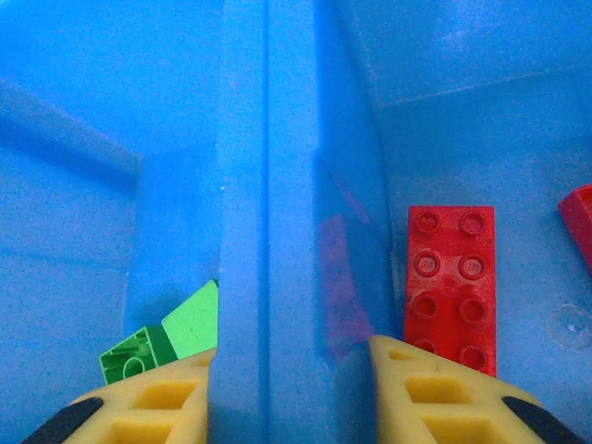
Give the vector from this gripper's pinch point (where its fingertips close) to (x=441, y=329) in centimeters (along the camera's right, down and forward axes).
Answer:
(4.5, -0.1, 2.2)

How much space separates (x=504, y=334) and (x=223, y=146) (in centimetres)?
11.6

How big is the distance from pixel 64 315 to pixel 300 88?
0.150 m

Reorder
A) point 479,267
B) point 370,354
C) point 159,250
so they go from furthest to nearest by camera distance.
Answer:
point 159,250, point 479,267, point 370,354

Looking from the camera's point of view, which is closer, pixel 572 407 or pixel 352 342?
pixel 352 342

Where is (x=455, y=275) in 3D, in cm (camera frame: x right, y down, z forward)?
(5.1, 1.7, 11.7)

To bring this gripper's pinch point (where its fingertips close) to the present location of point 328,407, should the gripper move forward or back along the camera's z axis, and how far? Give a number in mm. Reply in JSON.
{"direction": "back", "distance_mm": 35}

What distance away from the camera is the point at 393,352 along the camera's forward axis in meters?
0.081

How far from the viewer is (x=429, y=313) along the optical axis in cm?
11.8

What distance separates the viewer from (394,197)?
15.2 centimetres

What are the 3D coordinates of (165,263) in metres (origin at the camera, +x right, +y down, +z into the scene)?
(-0.069, 0.021, 0.188)

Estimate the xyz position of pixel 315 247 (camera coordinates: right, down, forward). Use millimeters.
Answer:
(3, 4, 63)

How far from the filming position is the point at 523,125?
14.0 centimetres

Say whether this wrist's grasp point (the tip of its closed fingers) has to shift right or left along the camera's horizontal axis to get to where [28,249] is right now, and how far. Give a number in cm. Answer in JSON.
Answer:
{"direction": "left", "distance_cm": 10.8}

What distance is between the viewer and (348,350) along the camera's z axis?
2.85 inches

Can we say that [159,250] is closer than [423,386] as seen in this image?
No

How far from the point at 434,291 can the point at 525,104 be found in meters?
0.085

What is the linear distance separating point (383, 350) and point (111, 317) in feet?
0.489

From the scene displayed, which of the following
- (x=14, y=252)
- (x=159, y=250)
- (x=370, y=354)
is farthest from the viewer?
(x=159, y=250)

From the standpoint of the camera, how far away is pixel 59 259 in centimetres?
15.4

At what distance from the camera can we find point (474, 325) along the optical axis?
0.112 metres

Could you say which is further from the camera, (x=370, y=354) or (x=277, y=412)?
(x=370, y=354)

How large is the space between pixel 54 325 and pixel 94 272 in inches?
1.08

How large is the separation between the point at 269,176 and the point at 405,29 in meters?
0.092

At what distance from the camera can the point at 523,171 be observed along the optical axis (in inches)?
5.41

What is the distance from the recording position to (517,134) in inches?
5.49

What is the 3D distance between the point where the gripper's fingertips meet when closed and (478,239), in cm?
7.0
